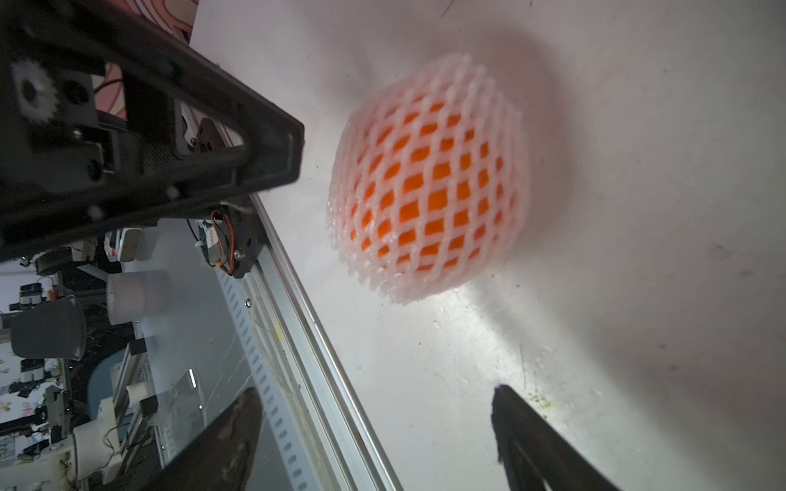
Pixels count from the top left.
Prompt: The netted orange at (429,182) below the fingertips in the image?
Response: No.

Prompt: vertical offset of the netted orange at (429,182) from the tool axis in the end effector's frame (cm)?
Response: You'd move 6.3 cm up.

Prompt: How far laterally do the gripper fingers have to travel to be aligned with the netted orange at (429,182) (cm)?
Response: That's 1.6 cm right.

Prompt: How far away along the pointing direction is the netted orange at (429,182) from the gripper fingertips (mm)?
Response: 32 mm in the pointing direction.

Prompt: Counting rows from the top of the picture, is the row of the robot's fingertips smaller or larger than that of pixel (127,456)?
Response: The row number is smaller for the robot's fingertips.

